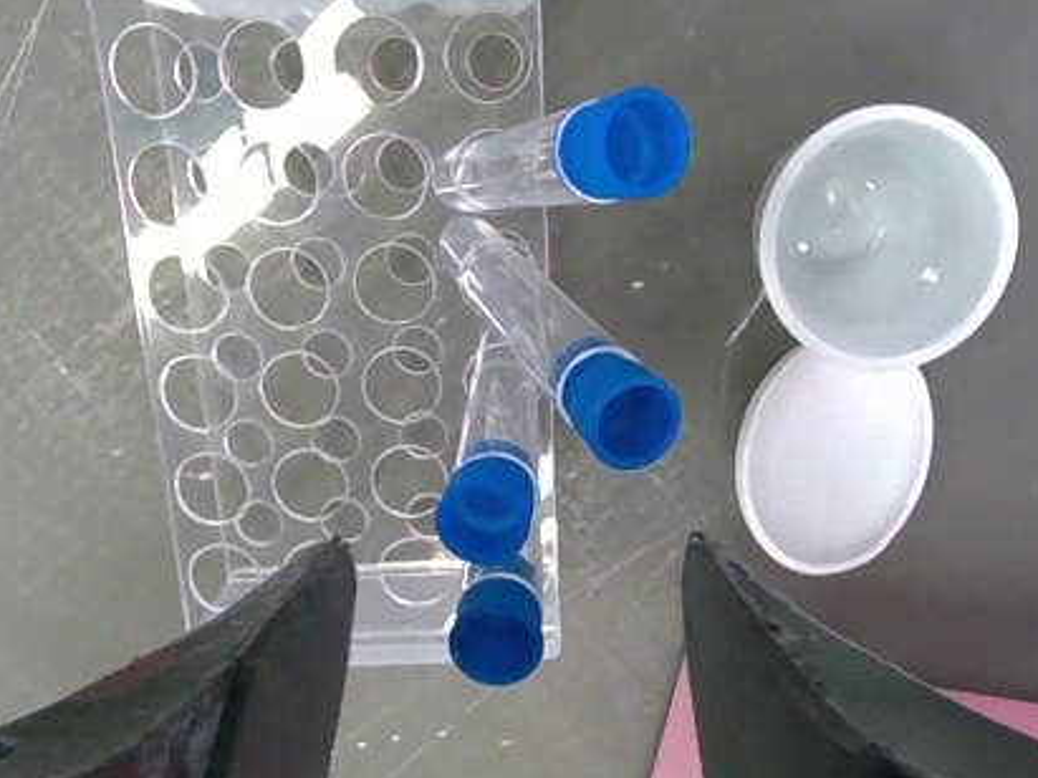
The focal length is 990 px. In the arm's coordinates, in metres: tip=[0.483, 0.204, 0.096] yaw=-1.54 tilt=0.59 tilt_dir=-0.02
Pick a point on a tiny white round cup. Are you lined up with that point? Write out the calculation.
Tiny white round cup: pixel (960, 269)
Where the gripper would land: (517, 561)
Error right in the picture ≈ 0.080 m
Error up in the picture ≈ 0.041 m
Picture right, in the arm's axes = (cos(yaw), sin(yaw)) = (cos(-1.54), sin(-1.54)) = (0.031, -1.000)
Picture up, in the arm's axes = (-sin(yaw), cos(yaw)) = (1.000, 0.031)
Move = error right × picture right + error up × picture up = 0.080 × (0.031, -1.000) + 0.041 × (1.000, 0.031) = (0.043, -0.079) m
Goal = tip + move = (0.483, 0.204) + (0.043, -0.079) = (0.526, 0.125) m
Distance to move = √(0.043² + (-0.079)²) = 0.090 m
Lined up (within 0.02 m)? 0.090 ≥ 0.02, so no
